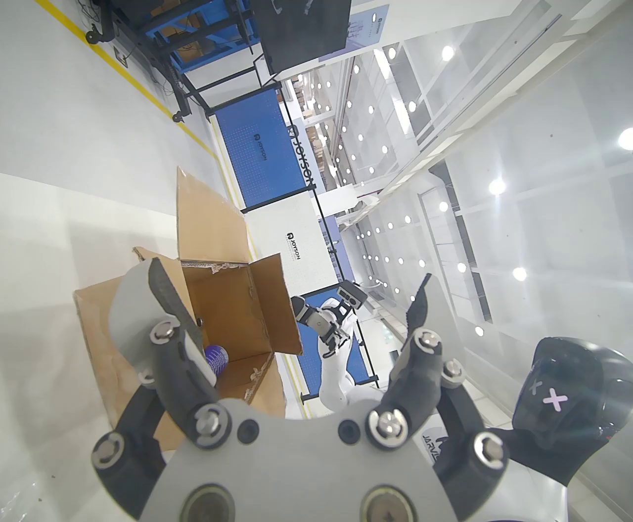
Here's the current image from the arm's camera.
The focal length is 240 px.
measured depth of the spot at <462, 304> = 5.29 m
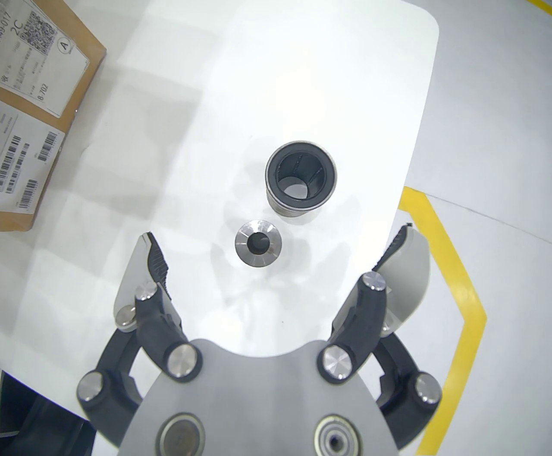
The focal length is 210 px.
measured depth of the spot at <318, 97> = 0.22 m
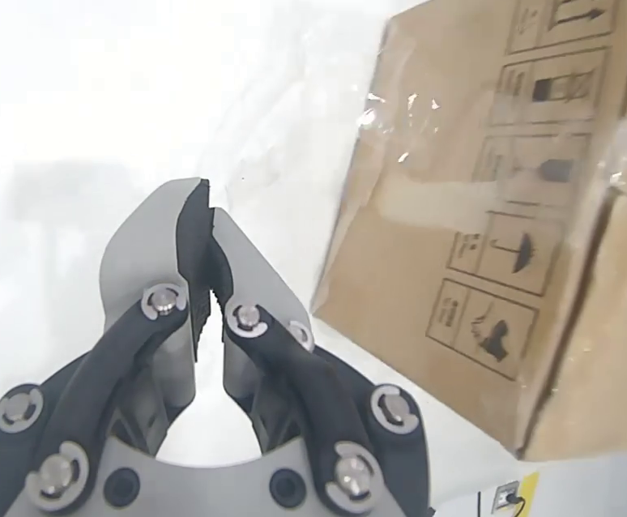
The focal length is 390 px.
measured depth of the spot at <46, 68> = 0.18 m
